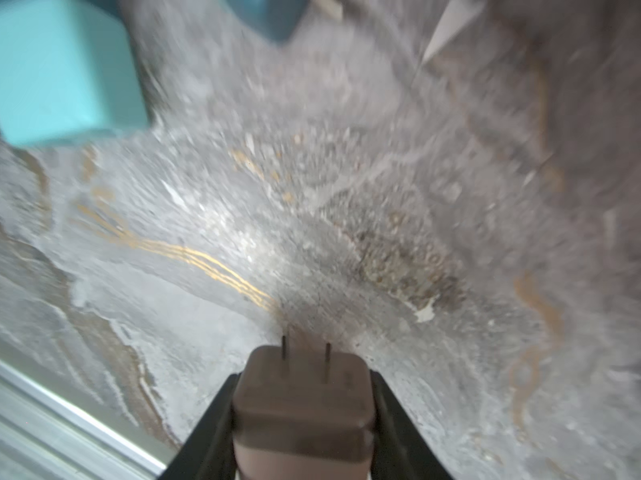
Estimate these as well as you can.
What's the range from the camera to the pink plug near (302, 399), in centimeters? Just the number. 7.4
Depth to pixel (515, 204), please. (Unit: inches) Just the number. 3.7
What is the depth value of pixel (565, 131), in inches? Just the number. 3.5
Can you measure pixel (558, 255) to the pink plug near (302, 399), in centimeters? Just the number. 9.8
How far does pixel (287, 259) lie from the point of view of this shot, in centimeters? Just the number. 10.8
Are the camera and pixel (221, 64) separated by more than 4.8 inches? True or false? false
